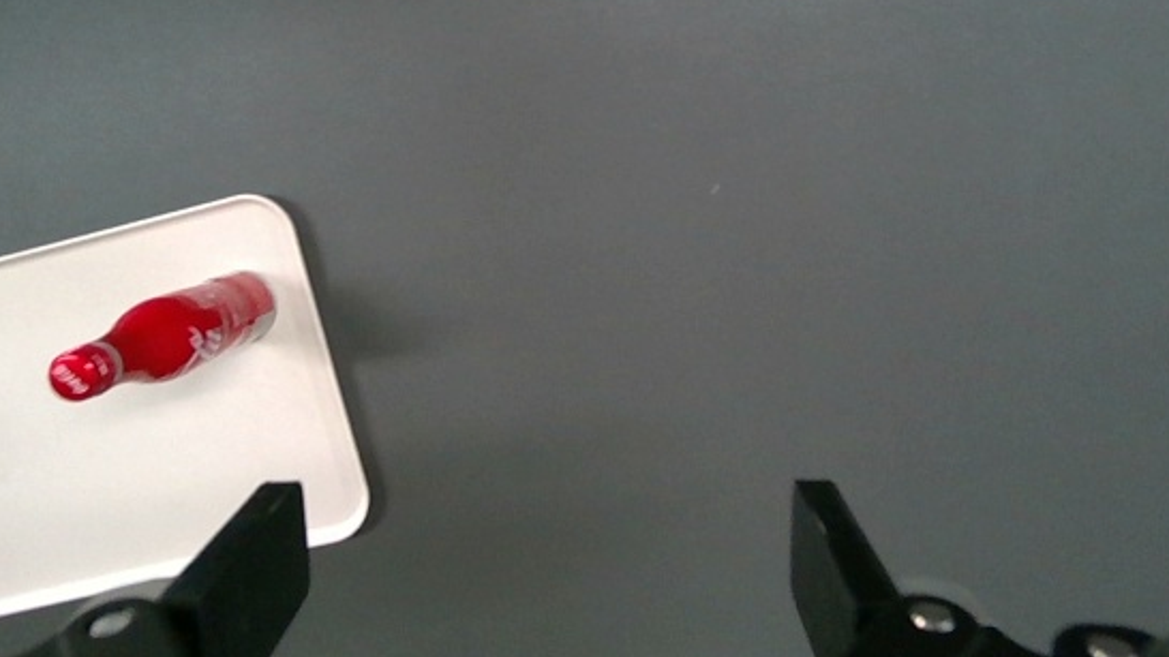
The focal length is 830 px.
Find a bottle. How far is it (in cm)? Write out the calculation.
Location: (165, 337)
Opposite edges: (144, 303), (180, 375)
Size in the image = sqrt((180 - 144)^2 + (375 - 303)^2) = 80 px
Real size ≈ 4.8 cm
Depth = focal length * real size / size in the image = 830 * 4.8 / 80 = 49.8 cm
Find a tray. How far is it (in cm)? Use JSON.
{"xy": [28, 493], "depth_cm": 62.3}
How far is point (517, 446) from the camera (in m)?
0.60
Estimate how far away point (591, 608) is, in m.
0.61
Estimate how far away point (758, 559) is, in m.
0.60
